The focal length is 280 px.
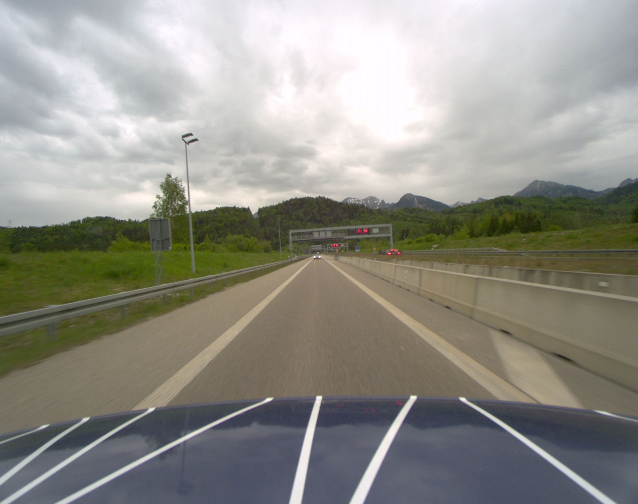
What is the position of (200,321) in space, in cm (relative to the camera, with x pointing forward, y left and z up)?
(731, 313, -183)

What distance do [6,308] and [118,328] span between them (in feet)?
16.0

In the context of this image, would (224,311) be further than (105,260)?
No

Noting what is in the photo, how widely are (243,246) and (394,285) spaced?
179 ft

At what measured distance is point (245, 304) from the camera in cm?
947

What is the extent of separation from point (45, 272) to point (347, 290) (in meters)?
12.5

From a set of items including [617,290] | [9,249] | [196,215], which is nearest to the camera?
[617,290]

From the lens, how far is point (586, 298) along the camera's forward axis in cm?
652

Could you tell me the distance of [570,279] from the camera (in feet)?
22.9

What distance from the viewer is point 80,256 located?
53.0 feet

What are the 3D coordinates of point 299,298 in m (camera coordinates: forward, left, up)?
(10.41, 0.72, -1.75)

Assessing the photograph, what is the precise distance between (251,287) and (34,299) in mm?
7914

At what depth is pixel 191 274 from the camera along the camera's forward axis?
19.8 metres

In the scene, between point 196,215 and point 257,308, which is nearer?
point 257,308

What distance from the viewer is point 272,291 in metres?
12.6

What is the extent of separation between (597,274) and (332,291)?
8276mm

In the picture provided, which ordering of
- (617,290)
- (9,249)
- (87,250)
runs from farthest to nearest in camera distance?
1. (87,250)
2. (9,249)
3. (617,290)

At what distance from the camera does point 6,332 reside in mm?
4332

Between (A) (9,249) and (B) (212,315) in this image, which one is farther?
(A) (9,249)

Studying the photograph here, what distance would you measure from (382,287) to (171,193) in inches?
1300

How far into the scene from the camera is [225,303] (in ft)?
32.9

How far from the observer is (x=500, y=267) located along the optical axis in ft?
34.7

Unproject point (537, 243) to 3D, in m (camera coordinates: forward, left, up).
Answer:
(33.28, -26.09, 0.99)
